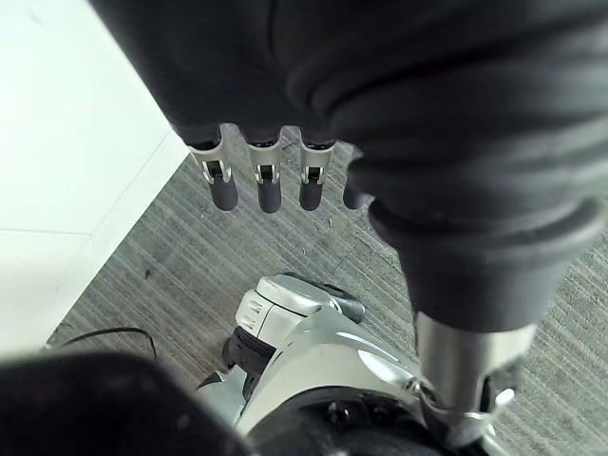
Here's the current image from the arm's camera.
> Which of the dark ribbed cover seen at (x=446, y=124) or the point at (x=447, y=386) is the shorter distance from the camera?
The dark ribbed cover seen at (x=446, y=124).
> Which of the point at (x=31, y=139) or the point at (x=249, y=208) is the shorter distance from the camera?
The point at (x=31, y=139).
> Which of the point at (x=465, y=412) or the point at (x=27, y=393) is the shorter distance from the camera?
The point at (x=27, y=393).
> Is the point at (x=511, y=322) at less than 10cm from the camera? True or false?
True.
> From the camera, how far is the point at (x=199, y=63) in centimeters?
I'd estimate 6.7cm.
